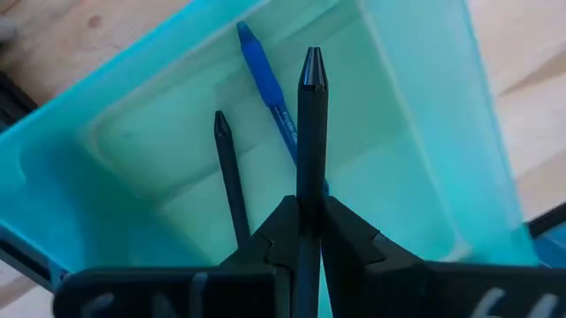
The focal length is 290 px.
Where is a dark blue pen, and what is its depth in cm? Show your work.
Location: (252, 49)
Edges: (261, 96), (280, 87)
Size in pixels = √((280 − 261)² + (96 − 87)²) = 21 px
True size ≈ 1.2 cm
Distance = focal length × true size ÷ size in pixels = 290 × 1.2 ÷ 21 = 16.6 cm
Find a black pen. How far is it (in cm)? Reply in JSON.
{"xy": [223, 132], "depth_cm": 16.9}
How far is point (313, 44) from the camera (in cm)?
16.1
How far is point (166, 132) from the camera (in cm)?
17.0
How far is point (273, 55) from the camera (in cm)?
16.1
